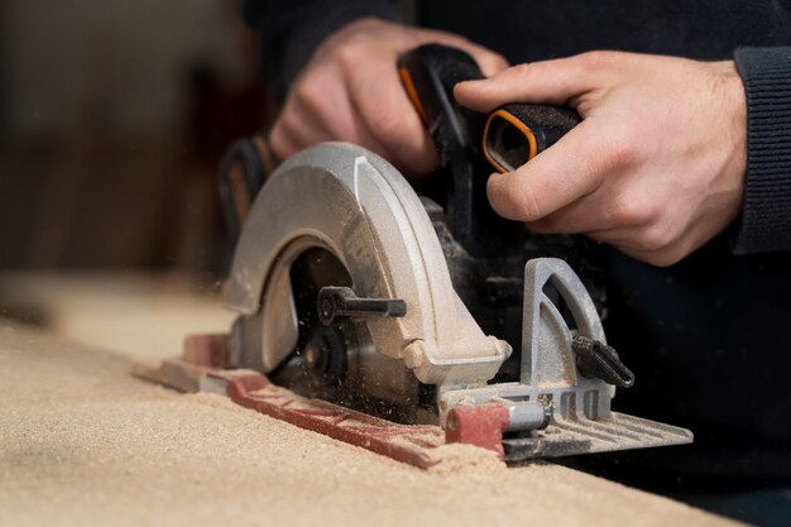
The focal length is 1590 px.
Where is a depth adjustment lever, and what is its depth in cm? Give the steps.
Position in the image: (355, 305)
Edge pixels: (317, 302), (406, 308)
Size in the image = sqrt((406 - 317)^2 + (308 - 302)^2) = 89 px
Real size: about 4.6 cm
Distance from the camera = focal length * real size / size in the image = 1590 * 4.6 / 89 = 82.2 cm
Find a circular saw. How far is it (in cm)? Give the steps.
Position in the image: (412, 298)
Edge pixels: (226, 211), (689, 431)
Size in the image = sqrt((689 - 226)^2 + (431 - 211)^2) = 513 px
Real size: about 27.3 cm
Distance from the camera = focal length * real size / size in the image = 1590 * 27.3 / 513 = 84.6 cm
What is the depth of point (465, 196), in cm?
86.9
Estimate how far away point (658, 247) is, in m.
0.891
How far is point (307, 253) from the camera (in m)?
0.923
